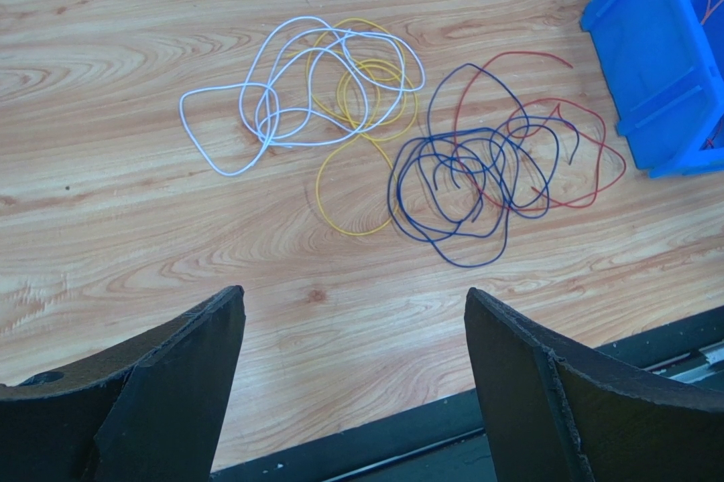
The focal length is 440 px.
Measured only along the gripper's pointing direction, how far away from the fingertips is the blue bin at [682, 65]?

30.5 cm along the approach axis.

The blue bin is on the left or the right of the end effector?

Looks like right.

